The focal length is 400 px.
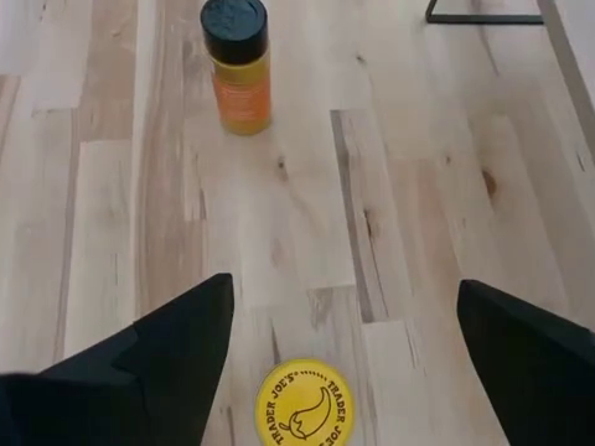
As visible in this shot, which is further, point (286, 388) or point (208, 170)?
point (208, 170)

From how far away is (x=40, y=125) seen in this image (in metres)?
0.360

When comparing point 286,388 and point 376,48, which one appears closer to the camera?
point 286,388

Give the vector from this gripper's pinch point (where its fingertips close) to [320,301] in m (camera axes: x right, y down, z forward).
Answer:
(0.004, 0.043, 0.209)

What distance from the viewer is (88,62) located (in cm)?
38.5

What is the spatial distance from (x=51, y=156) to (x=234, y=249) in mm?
180

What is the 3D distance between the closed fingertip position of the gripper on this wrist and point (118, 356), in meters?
0.062

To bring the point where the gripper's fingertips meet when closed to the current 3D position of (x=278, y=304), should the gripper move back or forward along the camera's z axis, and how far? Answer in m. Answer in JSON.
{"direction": "forward", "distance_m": 0.207}

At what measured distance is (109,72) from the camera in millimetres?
382

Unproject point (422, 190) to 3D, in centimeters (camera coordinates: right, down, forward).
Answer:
(11.2, -2.9, 35.5)

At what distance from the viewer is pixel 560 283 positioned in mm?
332

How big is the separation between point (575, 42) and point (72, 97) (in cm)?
39.5

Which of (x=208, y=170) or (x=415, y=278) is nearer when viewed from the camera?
(x=415, y=278)

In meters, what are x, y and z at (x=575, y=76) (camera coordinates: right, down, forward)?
(0.160, -0.085, 0.224)

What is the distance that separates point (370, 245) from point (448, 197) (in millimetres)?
87

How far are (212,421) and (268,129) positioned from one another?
24.5 cm

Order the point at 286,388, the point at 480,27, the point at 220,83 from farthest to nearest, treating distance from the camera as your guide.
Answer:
the point at 480,27
the point at 220,83
the point at 286,388

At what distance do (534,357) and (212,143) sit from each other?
32.7 centimetres

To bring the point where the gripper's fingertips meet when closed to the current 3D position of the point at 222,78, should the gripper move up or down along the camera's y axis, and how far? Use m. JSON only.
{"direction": "up", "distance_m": 0.126}

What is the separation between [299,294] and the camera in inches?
12.57

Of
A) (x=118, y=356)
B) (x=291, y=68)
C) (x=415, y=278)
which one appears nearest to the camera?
(x=118, y=356)

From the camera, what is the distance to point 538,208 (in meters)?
0.355

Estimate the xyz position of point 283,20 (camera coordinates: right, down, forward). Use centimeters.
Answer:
(-1.4, -20.9, 41.4)

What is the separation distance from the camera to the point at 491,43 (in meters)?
0.418

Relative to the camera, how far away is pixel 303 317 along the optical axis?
1.026 feet

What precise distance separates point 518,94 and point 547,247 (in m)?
0.161

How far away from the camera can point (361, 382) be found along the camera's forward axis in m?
0.299
